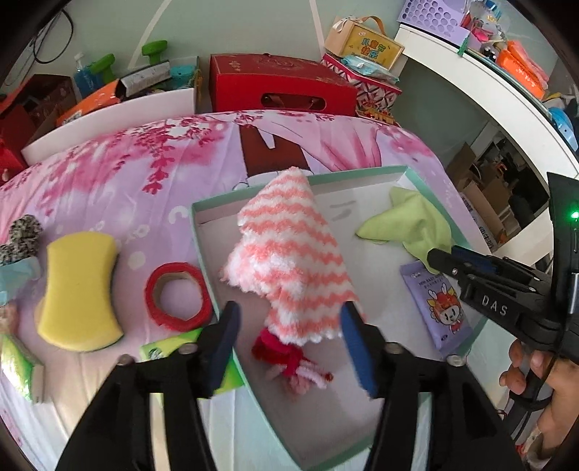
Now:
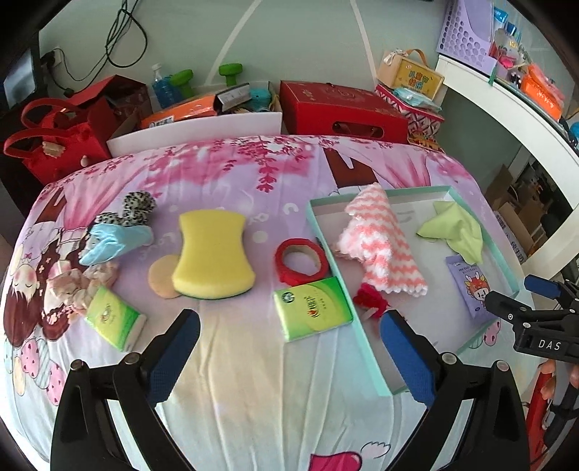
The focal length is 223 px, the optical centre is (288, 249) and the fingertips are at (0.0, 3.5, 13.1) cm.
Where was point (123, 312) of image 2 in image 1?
[22, 363]
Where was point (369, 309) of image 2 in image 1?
[272, 367]
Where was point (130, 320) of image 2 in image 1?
[28, 372]
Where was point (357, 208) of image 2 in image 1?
[253, 213]
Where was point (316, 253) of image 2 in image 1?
[198, 284]
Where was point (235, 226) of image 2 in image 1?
[98, 254]
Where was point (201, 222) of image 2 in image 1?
[66, 253]
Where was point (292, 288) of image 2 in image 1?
[161, 342]
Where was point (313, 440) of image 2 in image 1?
out of view
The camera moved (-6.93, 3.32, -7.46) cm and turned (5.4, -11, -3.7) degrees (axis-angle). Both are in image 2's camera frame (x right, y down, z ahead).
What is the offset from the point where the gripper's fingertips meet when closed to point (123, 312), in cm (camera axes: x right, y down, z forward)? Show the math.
In image 1: (22, 363)
Lens distortion: too large to triangulate
Depth ≈ 16.7 cm
Right of the camera ≈ -16.1 cm
Down from the camera ≈ 6.1 cm
From the fingertips = (right, down, depth) - fingertips = (-16.1, 6.1, 16.7) - (0.0, 3.5, 13.1) = (-16.1, 2.6, 3.6) cm
If I closed now, would that point be between the fingertips? no
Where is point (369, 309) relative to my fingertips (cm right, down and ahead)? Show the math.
In image 1: (272, 367)
Lens distortion: noticeable, but triangulation still works here
With the camera's turn undone = (272, 367) rotated by (-5.4, 11, 3.7) degrees = (307, 396)
Parallax in y = 396 - 309 = 87 px
Pixels from centre = 396 - 249 = 147 px
Depth = (focal length * move down - pixels from centre * move ahead) / parallax = (223 * 3.32 - 147 * (-7.46)) / 87 = (740.36 - (-1096.62)) / 87 = 1836.98 / 87 = 21.1 cm
Right of the camera ≈ 8.3 cm
Down from the camera ≈ 6.2 cm
From the fingertips = (right, down, depth) - fingertips = (8.3, 6.2, 21.1) - (0.0, 3.5, 13.1) = (8.3, 2.7, 8.0) cm
If I closed now, would that point be between the fingertips? no
